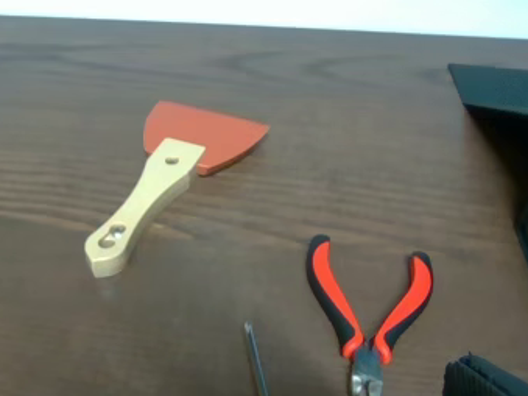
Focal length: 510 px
- Which appears later when sweeping across the photo from left to right, the orange scraper @ <198, 139> or the pliers @ <371, 354>?
= the pliers
- If the pliers @ <371, 354> were moved to the opposite side of the gripper, would it then be to the left of the gripper from the camera's view?
= yes
- Suppose a laser rangefinder on the camera measures both. Which reflection returns later, the pliers @ <371, 354> or the orange scraper @ <198, 139>?
= the orange scraper
